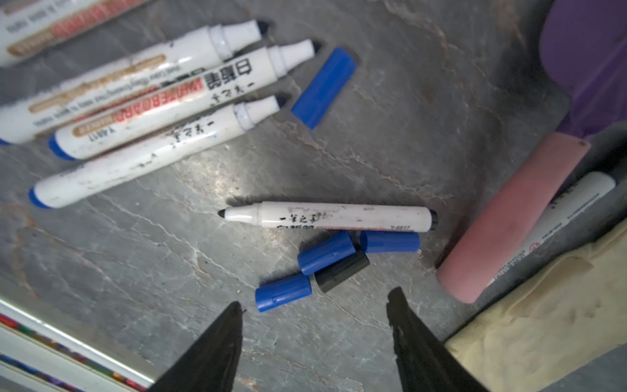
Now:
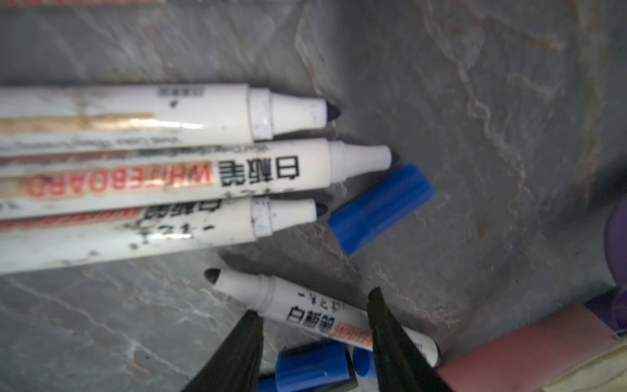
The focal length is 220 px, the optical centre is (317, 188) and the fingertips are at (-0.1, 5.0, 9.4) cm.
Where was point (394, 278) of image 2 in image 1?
[369, 159]
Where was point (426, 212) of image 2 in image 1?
[370, 90]
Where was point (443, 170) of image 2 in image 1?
[369, 50]
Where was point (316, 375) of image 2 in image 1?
[329, 256]
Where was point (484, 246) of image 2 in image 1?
[439, 110]
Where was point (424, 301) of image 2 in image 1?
[407, 178]
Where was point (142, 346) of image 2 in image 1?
[201, 252]
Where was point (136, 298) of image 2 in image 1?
[188, 209]
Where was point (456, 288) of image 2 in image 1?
[431, 159]
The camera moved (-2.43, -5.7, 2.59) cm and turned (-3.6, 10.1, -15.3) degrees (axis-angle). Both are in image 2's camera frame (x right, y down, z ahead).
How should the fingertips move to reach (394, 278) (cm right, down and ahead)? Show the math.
In image 1: (369, 159)
Lens distortion: small
With the camera's turn undone = (369, 159) rotated by (3.6, -10.1, 15.3) degrees = (337, 155)
Disparity in y = 155 - 278 = -123 px
Pixels from centre = 155 - 188 = -33 px
Depth = (focal length * move down - pixels from centre * move ahead) / disparity = (220 * (-5.7) - (-33) * 2.59) / (-123) = (-1254 - (-85.47)) / (-123) = -1168.53 / (-123) = 9.5 cm
Right of the camera: about 3.3 cm
Down from the camera: about 3.6 cm
From the fingertips = (right, down, depth) - fingertips = (3.3, 3.6, 9.5) - (-0.1, 5.0, 9.4) = (3.4, -1.4, 0.1) cm
If I closed now, would that point be between the fingertips? maybe
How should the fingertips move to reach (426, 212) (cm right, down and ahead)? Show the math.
In image 1: (370, 90)
Lens distortion: small, but non-square pixels can throw off triangulation
Estimated depth: about 8.9 cm
Right of the camera = (x - centre x) * depth / focal length = (426 - 317) * 8.9 / 220 = 4.4 cm
Down from the camera = (y - centre y) * depth / focal length = (212 - 188) * 8.9 / 220 = 1.0 cm
From the fingertips = (right, down, depth) - fingertips = (4.4, 1.0, 8.9) - (-0.1, 5.0, 9.4) = (4.5, -4.0, -0.5) cm
If I closed now, would that point be between the fingertips? no
